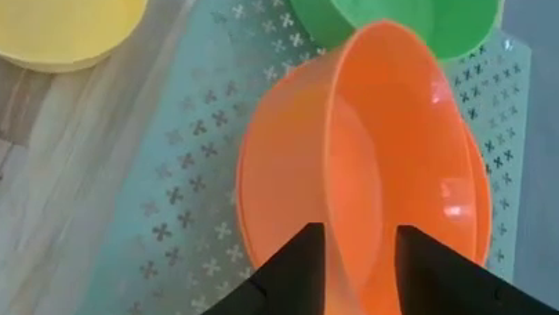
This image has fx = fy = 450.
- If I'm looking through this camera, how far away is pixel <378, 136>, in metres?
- 0.216 metres.
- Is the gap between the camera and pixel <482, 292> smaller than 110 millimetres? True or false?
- True.
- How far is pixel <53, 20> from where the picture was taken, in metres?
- 0.324 metres.
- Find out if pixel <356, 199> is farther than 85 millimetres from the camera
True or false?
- True.
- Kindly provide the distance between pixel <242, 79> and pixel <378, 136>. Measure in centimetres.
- 7.1 centimetres.
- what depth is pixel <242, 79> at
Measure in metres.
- 0.218 metres.
